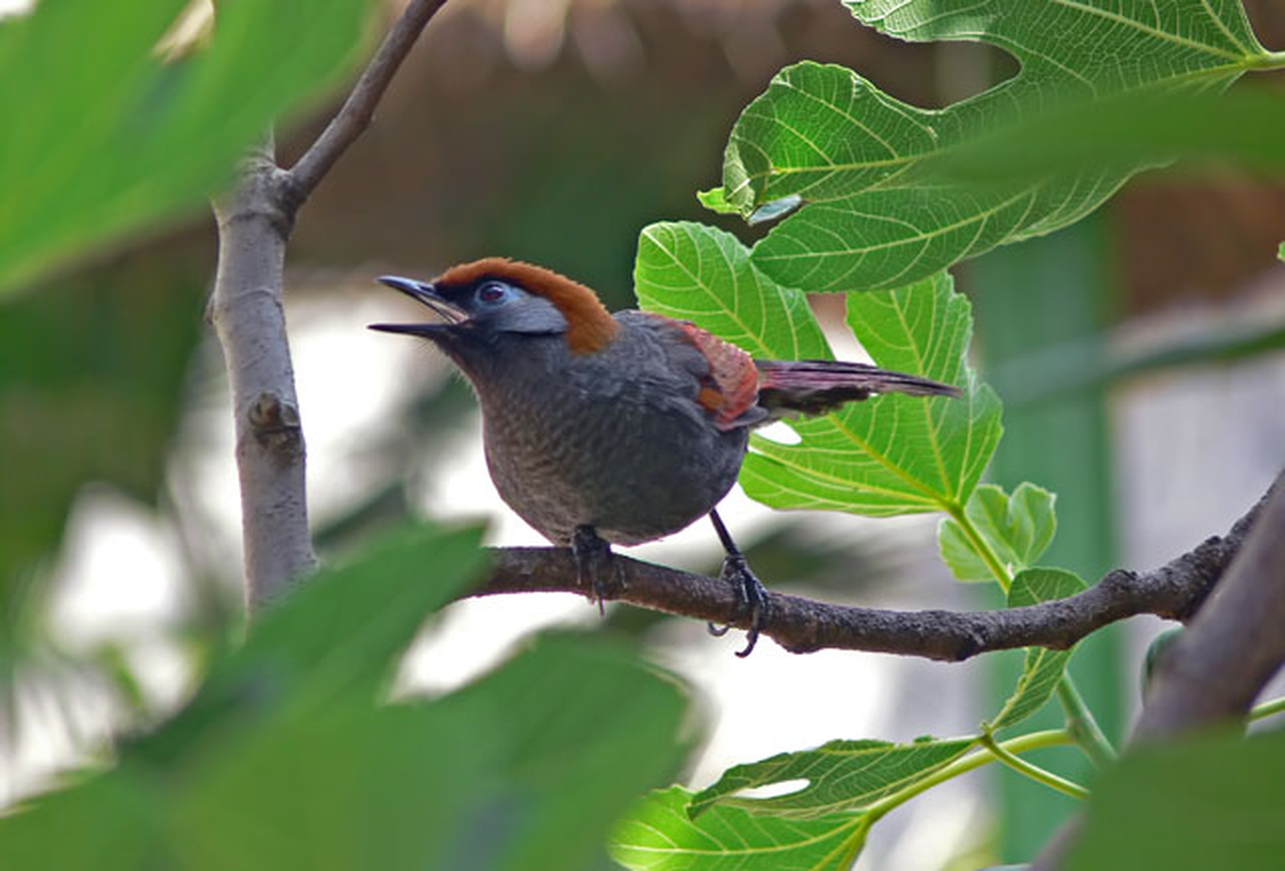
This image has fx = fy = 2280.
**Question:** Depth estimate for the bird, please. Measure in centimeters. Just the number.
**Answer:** 91.3

